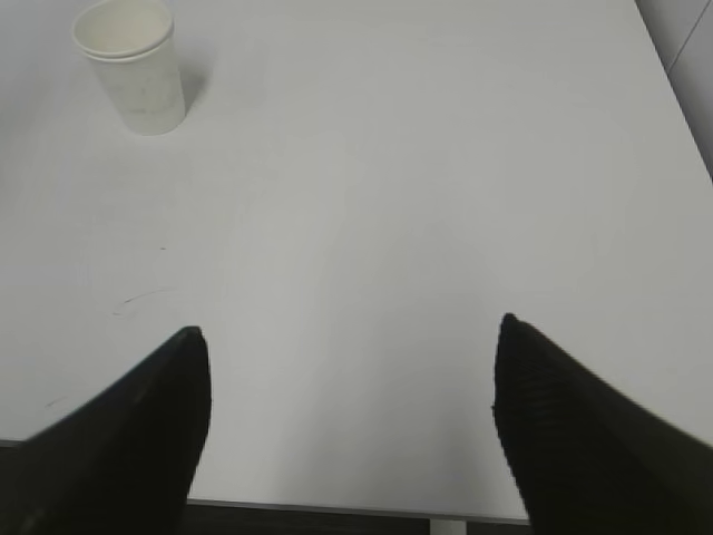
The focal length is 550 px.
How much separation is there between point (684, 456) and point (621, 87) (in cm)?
52.2

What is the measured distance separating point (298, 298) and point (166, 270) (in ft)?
0.318

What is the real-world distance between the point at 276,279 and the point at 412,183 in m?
0.138

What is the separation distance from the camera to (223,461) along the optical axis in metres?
0.319

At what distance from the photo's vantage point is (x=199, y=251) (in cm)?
40.1

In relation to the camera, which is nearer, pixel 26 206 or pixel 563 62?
pixel 26 206

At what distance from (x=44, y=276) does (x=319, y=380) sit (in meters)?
0.208

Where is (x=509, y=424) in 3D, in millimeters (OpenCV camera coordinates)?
(31, 36, 112)

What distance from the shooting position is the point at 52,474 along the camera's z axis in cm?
6.7

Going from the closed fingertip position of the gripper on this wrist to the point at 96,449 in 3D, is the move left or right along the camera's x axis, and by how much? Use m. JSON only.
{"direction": "left", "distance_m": 0.034}

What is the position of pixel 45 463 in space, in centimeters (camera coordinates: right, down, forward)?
(-4.0, 2.7, 7.0)

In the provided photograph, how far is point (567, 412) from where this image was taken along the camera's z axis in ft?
0.287

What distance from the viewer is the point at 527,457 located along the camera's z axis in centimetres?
10.4

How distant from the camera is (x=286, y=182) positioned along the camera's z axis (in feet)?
1.448

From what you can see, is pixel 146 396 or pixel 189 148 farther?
pixel 189 148

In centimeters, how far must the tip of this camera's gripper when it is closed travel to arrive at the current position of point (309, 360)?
24.1

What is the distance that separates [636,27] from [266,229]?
448mm

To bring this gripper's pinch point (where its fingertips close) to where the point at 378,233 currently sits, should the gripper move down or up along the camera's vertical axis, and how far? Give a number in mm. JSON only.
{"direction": "up", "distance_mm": 36}

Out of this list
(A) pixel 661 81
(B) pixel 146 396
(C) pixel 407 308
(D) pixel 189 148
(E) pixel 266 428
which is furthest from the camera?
(A) pixel 661 81

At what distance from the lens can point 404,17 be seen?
574mm

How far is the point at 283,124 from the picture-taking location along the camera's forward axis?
478 mm

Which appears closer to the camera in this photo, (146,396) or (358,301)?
(146,396)

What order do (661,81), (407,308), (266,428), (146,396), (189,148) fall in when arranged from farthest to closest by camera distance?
(661,81) > (189,148) > (407,308) > (266,428) > (146,396)

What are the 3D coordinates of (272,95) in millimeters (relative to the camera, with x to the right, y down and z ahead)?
(-79, -139, 499)

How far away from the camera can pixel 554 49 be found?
1.800 feet

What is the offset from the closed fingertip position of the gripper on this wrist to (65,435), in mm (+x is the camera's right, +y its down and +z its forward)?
(-40, 1, -44)
